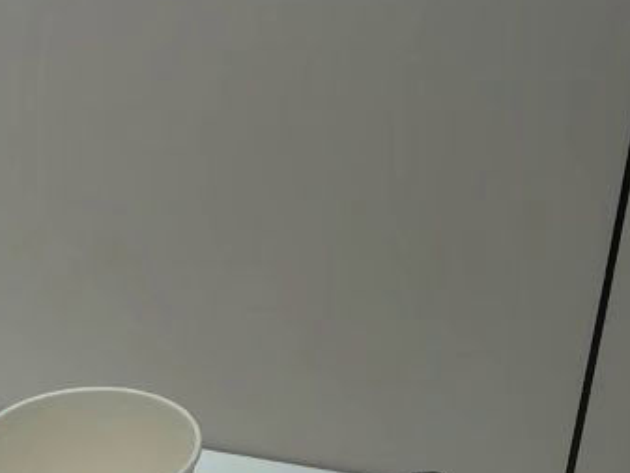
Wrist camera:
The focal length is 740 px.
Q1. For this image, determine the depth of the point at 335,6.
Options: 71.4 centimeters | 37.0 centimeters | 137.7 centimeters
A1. 37.0 centimeters

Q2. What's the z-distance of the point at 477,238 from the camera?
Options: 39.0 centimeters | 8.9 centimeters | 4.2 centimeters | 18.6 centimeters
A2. 39.0 centimeters

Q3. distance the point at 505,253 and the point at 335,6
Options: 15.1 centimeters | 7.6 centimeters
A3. 15.1 centimeters

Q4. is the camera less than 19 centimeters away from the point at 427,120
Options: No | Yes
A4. No

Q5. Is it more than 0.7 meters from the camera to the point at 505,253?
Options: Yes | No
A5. No

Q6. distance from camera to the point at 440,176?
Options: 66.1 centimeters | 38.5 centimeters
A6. 38.5 centimeters

